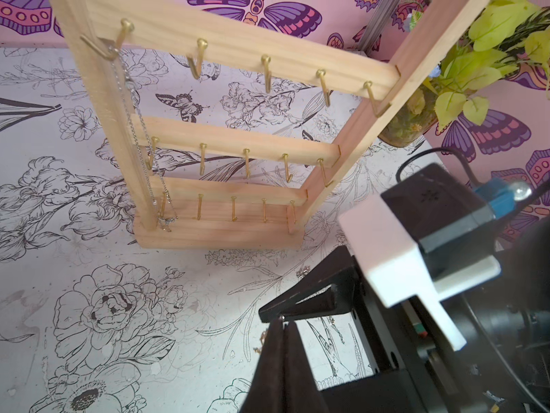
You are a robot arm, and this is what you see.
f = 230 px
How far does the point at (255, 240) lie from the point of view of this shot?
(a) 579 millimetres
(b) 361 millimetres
b
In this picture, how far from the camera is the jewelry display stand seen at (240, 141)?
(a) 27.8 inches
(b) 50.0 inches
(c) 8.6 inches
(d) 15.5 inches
c
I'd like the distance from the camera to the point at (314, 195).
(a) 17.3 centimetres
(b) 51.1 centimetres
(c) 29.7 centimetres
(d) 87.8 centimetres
c
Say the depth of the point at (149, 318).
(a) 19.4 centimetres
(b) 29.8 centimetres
b
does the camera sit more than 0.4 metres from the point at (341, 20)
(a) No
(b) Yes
b
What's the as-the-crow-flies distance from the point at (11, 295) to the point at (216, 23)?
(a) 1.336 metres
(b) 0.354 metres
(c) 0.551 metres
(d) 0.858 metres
b
